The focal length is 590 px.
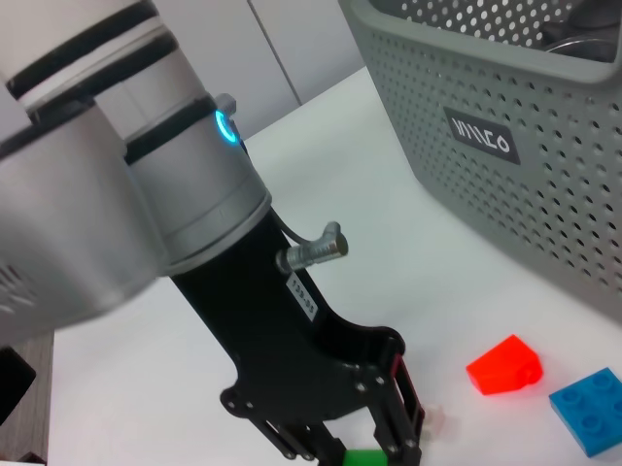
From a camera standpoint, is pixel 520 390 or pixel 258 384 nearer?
pixel 258 384

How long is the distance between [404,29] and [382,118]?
275 mm

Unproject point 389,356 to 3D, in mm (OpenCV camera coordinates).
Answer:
(29, 49, 240)

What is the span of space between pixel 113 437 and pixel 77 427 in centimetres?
4.1

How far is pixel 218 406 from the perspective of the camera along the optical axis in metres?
0.380

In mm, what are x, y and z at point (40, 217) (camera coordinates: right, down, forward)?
(-74, -5, 159)

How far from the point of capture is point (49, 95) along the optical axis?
0.176m

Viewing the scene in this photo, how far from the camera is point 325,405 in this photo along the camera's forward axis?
0.244 m

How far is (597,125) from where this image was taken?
0.713 ft

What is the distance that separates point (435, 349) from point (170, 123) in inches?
8.41

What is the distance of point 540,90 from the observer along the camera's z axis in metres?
0.227

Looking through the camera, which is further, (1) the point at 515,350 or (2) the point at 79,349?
(2) the point at 79,349

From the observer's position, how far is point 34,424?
69.43 inches

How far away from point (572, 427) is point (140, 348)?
32.1 centimetres

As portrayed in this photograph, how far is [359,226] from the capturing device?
45.5cm

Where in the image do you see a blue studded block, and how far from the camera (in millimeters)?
(588,409), 265 millimeters

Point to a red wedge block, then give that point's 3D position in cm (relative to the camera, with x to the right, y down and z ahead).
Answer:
(504, 364), at (9.3, 6.4, 29.4)

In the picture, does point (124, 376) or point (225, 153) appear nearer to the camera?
point (225, 153)

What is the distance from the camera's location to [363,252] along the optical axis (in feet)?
1.410
